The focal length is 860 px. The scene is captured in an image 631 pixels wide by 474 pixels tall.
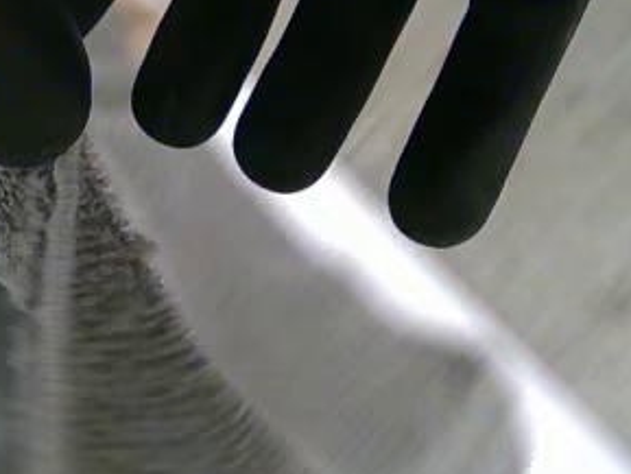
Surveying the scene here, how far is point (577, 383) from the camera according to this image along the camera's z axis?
23.92 inches

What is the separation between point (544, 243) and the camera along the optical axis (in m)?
0.610

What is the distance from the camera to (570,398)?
23.90 inches

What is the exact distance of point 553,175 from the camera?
60.3cm

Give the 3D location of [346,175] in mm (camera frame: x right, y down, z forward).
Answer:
(21, -45, 639)

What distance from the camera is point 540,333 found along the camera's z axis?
24.27 inches

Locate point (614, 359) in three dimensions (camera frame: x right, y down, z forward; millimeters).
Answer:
(191, 79, 598)

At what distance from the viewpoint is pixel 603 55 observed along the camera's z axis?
58.2cm

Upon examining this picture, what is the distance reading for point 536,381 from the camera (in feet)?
1.986

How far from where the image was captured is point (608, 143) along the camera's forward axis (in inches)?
23.11

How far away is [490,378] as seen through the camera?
560 mm
